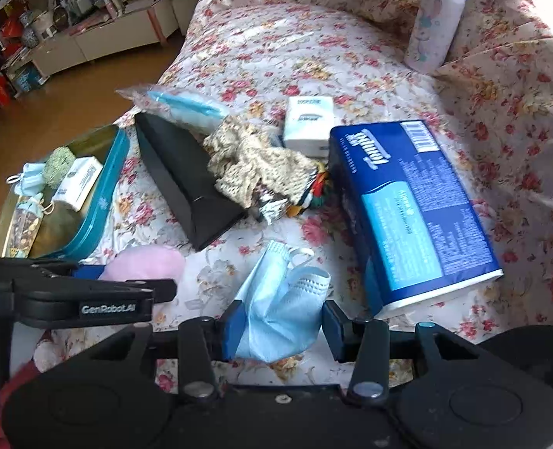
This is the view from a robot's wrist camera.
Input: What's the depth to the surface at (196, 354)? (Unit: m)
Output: about 0.070 m
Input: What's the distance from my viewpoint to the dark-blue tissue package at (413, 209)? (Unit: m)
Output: about 0.192 m
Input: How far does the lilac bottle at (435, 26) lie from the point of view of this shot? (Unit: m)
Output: about 0.297 m
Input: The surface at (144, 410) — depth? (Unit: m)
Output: about 0.045 m
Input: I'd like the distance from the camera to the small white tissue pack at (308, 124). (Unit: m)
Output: about 0.286 m
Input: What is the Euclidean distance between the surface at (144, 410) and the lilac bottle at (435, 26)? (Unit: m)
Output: about 0.482 m
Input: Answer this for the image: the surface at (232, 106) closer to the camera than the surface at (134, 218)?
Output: no
